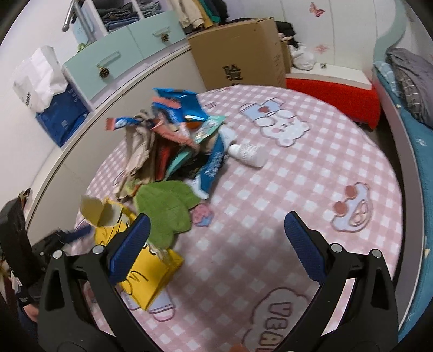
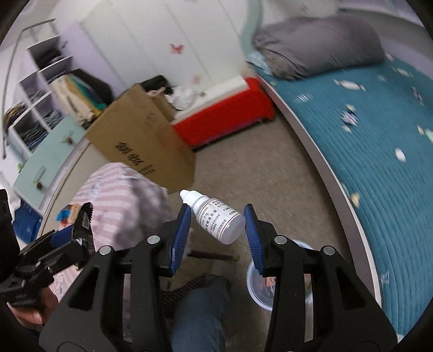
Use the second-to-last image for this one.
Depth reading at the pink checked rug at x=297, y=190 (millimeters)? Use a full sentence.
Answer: The depth at the pink checked rug at x=297, y=190 is 170 mm.
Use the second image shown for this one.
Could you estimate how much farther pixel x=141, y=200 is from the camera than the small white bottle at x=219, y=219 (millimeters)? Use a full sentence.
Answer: The depth gap between the small white bottle at x=219, y=219 and the farther pixel x=141, y=200 is 171 mm.
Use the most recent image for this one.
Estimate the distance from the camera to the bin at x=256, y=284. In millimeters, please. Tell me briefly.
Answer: The depth at the bin at x=256, y=284 is 478 mm.
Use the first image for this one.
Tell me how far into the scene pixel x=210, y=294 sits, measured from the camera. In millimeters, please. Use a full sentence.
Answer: As far as I can tell, pixel x=210, y=294 is 128 mm from the camera.
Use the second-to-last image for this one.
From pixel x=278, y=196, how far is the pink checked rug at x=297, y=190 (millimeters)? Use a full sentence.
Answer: Pixel x=278, y=196 and the pink checked rug at x=297, y=190 are 24 mm apart.
